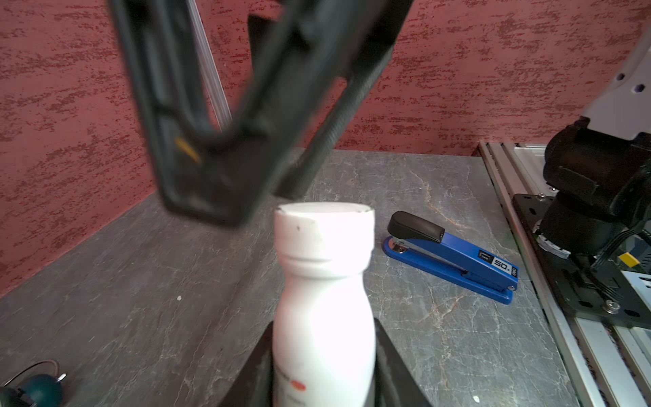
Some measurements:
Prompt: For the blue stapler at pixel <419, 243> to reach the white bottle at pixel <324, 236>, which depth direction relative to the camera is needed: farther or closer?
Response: closer

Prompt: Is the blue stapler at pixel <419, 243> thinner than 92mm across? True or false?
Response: true

